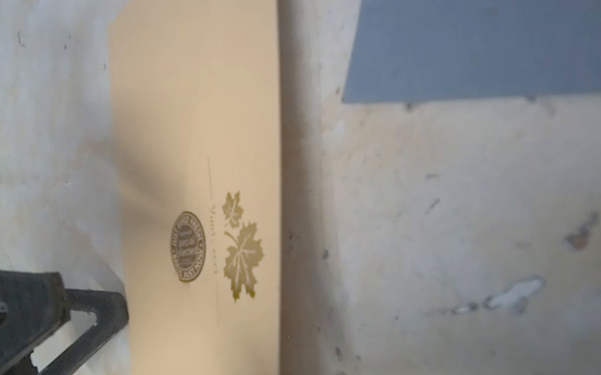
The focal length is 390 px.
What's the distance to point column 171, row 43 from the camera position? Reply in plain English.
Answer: It's about 14.5cm away.
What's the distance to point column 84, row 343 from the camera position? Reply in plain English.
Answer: The depth is 14.8cm.
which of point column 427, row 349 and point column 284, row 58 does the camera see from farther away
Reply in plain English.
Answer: Point column 284, row 58 sits farther back.
